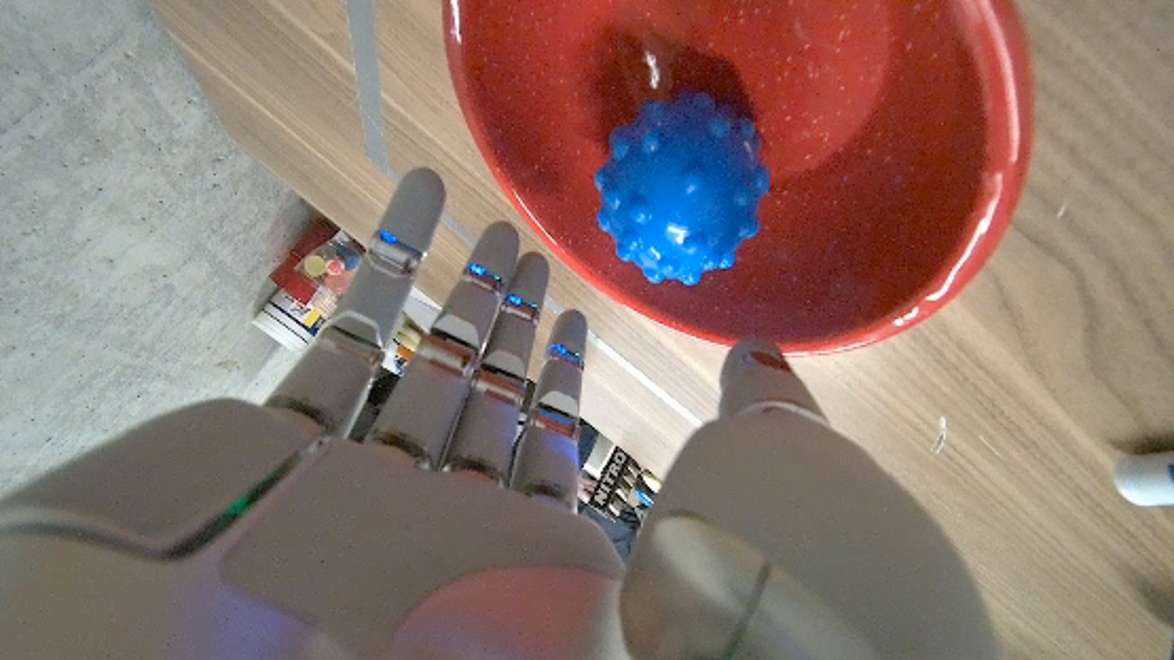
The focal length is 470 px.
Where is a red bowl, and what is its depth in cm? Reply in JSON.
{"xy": [525, 121], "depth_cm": 18.7}
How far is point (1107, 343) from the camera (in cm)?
16.5
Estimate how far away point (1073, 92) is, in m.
0.119
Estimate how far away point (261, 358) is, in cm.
116.3
